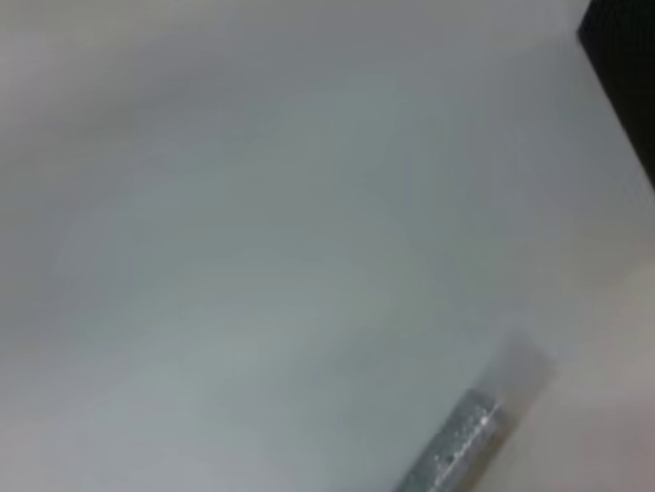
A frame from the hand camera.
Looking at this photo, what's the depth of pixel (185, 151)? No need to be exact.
10 inches
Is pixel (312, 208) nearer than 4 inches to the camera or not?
No
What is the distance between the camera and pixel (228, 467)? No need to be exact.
9 inches
